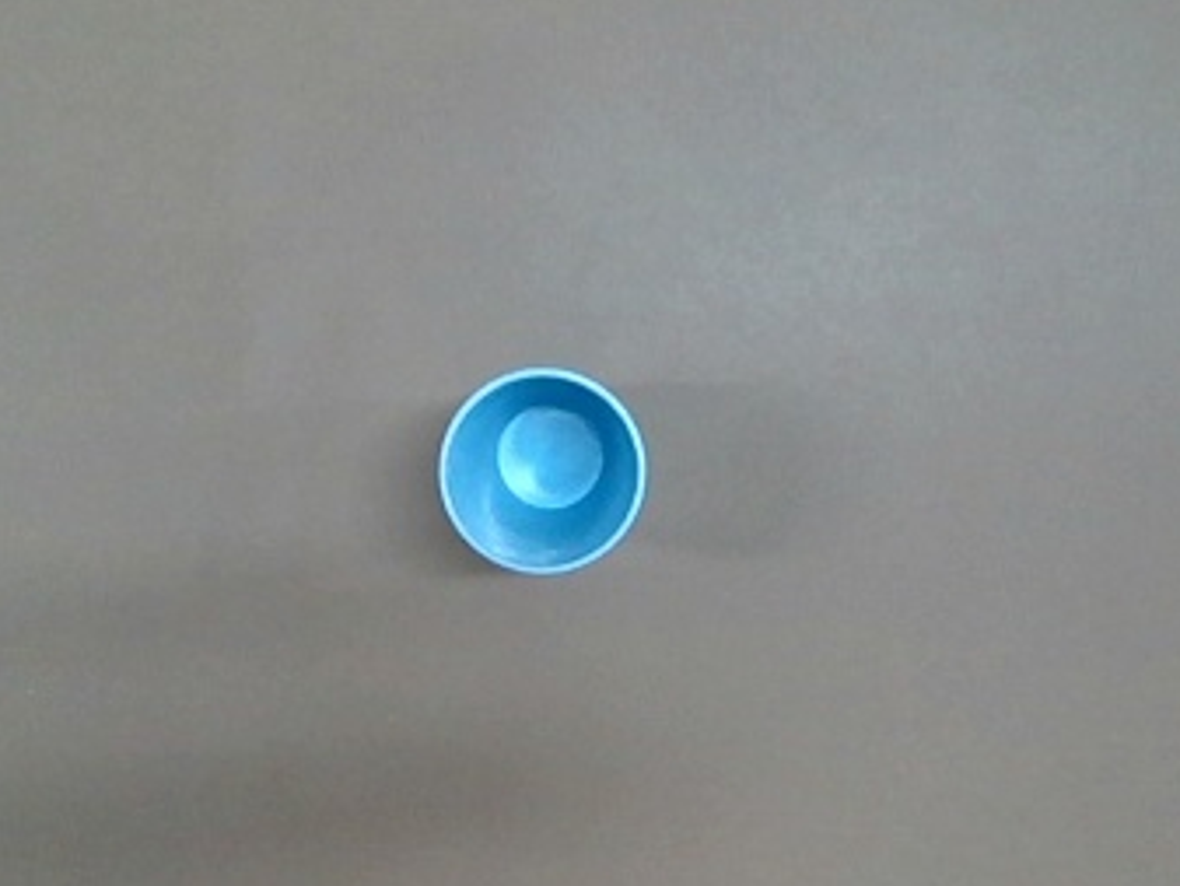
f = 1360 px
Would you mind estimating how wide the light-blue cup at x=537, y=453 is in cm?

8.6 cm

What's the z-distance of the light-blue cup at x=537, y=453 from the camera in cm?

60.8 cm

